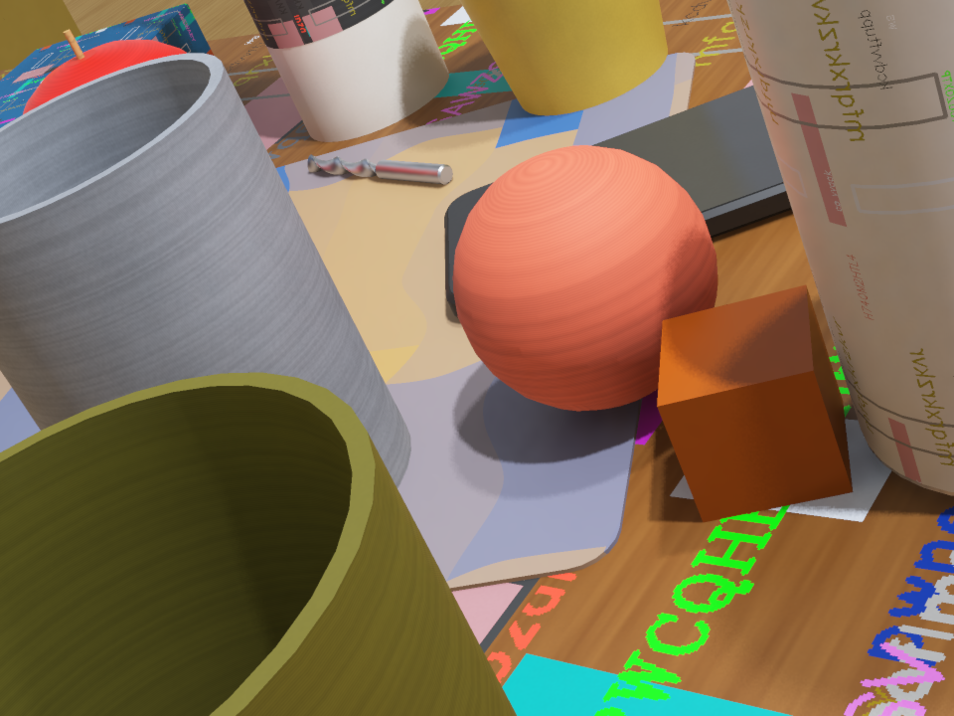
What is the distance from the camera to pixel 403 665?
168 mm

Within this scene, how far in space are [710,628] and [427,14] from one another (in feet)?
1.410

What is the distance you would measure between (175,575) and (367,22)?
0.337m

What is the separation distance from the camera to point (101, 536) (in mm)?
226

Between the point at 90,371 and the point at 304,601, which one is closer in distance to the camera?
the point at 304,601

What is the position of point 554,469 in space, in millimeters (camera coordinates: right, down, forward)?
(17, 25, 327)

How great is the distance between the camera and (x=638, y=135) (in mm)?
434

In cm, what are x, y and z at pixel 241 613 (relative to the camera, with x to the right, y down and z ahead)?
(-3.8, 4.1, 23.7)

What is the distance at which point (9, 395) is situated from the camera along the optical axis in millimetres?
475

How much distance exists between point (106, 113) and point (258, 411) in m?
0.164

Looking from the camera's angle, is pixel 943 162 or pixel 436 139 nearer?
pixel 943 162

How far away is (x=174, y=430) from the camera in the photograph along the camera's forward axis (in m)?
0.217

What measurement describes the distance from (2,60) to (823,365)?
2395 mm

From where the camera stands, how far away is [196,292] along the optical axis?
29.8 cm

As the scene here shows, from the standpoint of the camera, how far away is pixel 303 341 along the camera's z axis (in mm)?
318

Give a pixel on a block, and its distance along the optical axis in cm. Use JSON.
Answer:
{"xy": [753, 406], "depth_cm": 27.6}

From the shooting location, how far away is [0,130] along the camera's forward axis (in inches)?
13.40

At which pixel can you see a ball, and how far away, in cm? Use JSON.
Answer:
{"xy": [580, 274], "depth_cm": 30.0}

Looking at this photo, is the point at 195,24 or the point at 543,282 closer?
the point at 543,282
